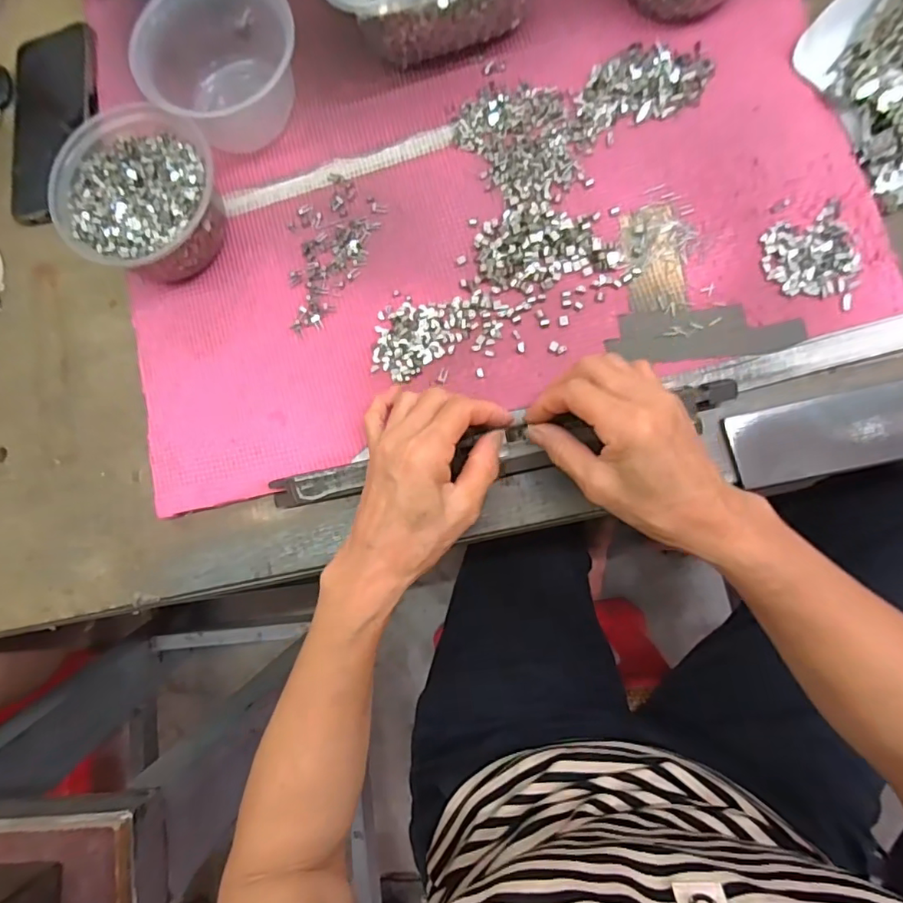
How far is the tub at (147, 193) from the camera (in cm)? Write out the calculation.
Endpoints: (147, 105), (148, 279)
Real size ≈ 12.7 cm
Size in pixels = sqrt((148 - 147)^2 + (279 - 105)^2) = 174 px
Focal length ≈ 540 px
Distance from the camera = focal length * real size / size in pixels = 540 * 12.7 / 174 = 39.4 cm
